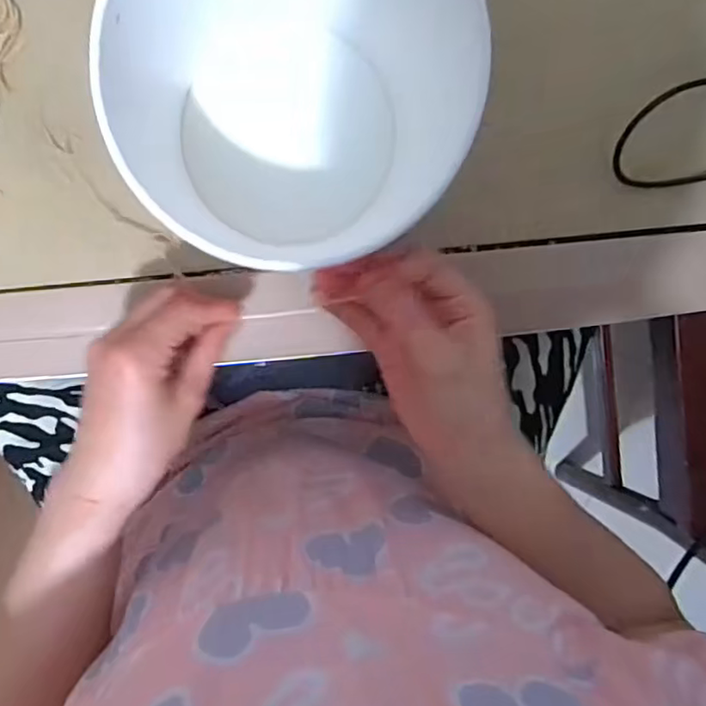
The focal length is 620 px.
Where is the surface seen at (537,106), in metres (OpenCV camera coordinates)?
(0.149, -0.203, 0.537)

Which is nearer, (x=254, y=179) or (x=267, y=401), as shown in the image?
(x=254, y=179)

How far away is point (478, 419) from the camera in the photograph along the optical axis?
1.052 ft

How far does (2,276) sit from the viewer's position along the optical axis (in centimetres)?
37.3

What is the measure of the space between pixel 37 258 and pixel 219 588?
0.23 meters

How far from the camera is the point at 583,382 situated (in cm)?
126.0

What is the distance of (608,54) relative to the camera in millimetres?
483

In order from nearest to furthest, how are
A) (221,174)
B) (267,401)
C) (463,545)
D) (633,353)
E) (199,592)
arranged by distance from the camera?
(199,592), (463,545), (221,174), (267,401), (633,353)

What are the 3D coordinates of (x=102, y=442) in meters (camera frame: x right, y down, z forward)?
(-0.130, 0.047, 0.305)

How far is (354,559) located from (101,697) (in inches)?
5.51

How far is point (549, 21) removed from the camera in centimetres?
51.0

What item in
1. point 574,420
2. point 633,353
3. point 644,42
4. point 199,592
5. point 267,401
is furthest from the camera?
point 574,420

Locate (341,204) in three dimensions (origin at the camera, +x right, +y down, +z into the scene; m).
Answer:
(-0.009, -0.093, 0.395)

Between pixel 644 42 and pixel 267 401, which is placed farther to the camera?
pixel 267 401

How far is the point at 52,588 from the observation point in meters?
0.30

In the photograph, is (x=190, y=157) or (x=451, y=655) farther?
(x=190, y=157)

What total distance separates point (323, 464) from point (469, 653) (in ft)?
0.56

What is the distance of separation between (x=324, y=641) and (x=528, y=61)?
1.553 ft

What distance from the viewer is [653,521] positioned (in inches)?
37.27

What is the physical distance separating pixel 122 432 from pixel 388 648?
164 millimetres

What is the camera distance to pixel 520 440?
1.132 ft

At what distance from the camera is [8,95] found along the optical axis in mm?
360

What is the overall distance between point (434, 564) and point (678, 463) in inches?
25.03
